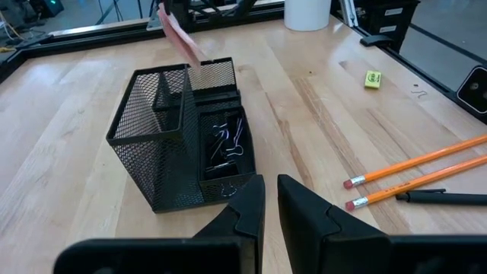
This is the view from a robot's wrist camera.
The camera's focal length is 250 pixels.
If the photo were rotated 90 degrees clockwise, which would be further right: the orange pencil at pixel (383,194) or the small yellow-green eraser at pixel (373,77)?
the small yellow-green eraser

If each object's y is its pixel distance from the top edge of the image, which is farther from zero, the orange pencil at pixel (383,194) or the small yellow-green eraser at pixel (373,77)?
the orange pencil

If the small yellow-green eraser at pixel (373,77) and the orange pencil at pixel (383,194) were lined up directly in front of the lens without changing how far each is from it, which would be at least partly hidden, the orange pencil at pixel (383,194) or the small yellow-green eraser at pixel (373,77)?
the small yellow-green eraser

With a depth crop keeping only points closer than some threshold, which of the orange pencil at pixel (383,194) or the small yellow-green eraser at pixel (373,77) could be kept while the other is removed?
the orange pencil

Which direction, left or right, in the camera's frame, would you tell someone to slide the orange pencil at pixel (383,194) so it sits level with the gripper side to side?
left

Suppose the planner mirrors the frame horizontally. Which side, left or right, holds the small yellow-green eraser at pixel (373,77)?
left

